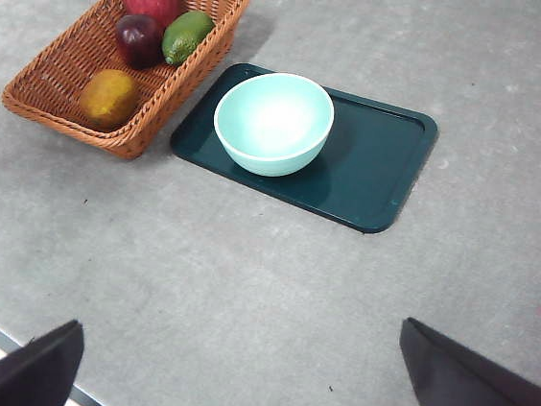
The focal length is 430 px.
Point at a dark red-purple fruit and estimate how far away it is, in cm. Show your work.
Position in the image: (138, 38)
Edge pixels: (117, 41), (161, 41)
Span in pixels = 161 - 117 = 44 px
Actual span ~ 5.4 cm
Depth = focal length * actual span / span in pixels = 430 * 5.4 / 44 = 52.8 cm
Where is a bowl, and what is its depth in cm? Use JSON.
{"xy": [275, 124], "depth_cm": 48.5}
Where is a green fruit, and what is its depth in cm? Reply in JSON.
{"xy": [186, 35], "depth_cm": 52.4}
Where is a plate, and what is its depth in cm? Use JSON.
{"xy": [387, 154], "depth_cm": 46.1}
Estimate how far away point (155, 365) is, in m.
0.377
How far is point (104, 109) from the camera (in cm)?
49.1
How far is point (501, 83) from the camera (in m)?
0.497
